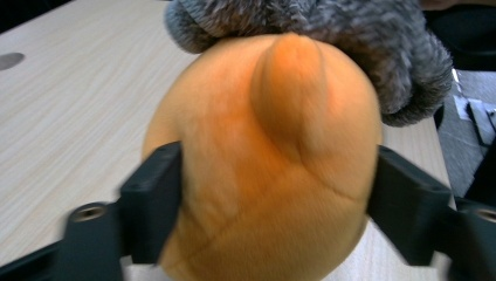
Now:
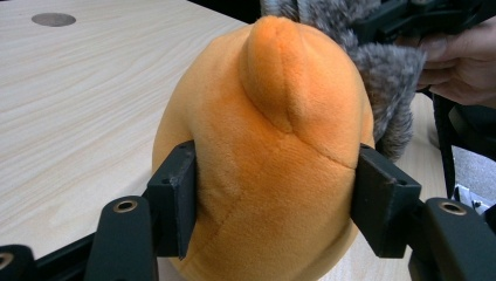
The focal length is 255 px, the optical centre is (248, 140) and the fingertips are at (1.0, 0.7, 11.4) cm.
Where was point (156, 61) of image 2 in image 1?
[113, 74]
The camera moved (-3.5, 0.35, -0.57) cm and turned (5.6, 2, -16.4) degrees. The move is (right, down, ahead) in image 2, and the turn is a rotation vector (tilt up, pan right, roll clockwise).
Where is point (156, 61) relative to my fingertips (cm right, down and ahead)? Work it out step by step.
In image 1: (113, 74)
Lens distortion: small
Corrected for the turn = (113, 74) rotated by (-5.6, -2, 16.4) degrees = (126, 63)
Shift in x = 126 - 156 = -30 px
Pixels from centre = 126 - 248 = -122 px
Depth = (focal length × move right - pixels from centre × move ahead) / shift = (255 × (-3.5) - (-122) × (-0.57)) / (-30) = (-892.5 - 69.54) / (-30) = -962.04 / (-30) = 32.1 cm
Right of the camera = (x - centre x) × depth / focal length = (156 - 248) × 32.1 / 255 = -11.6 cm
Down from the camera = (y - centre y) × depth / focal length = (61 - 140) × 32.1 / 255 = -9.9 cm
Offset = (right, down, depth) - fingertips = (-11.6, -9.9, 32.1) - (1.0, 0.7, 11.4) = (-12.6, -10.6, 20.7) cm
Would closing now pinch that exact spot? no
